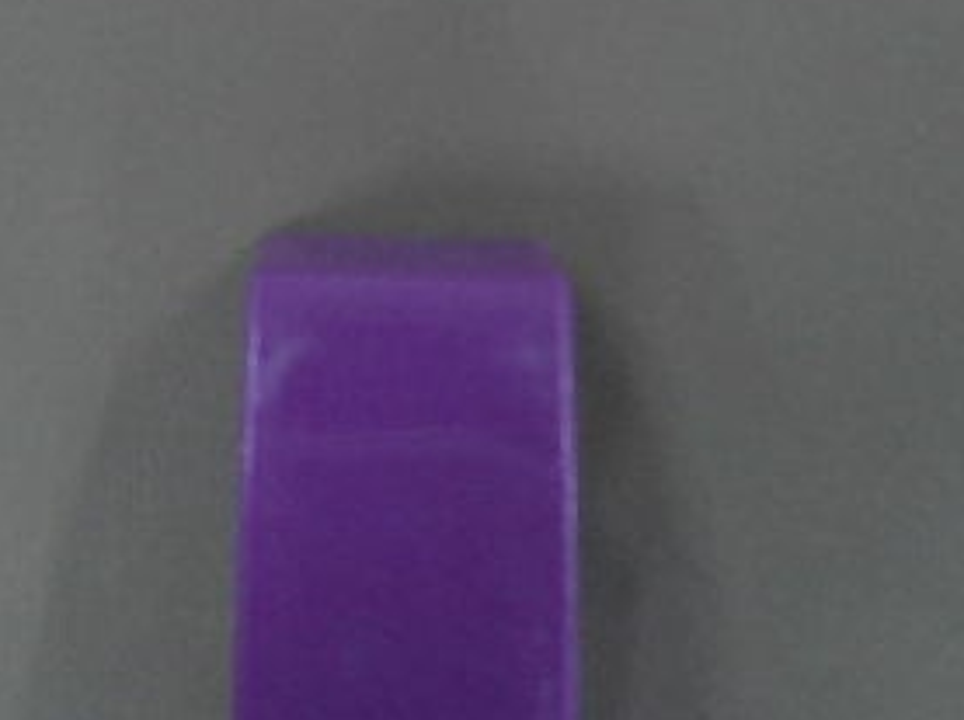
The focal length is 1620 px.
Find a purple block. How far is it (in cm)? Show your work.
Position in the image: (408, 422)
Edges: (239, 633), (573, 642)
Apparent size = √((573 − 239)² + (642 − 633)²) = 334 px
Actual size ≈ 2.6 cm
Distance = focal length × actual size / apparent size = 1620 × 2.6 / 334 = 12.6 cm
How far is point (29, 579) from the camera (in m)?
0.17
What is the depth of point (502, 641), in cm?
12.4
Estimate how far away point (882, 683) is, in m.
0.18
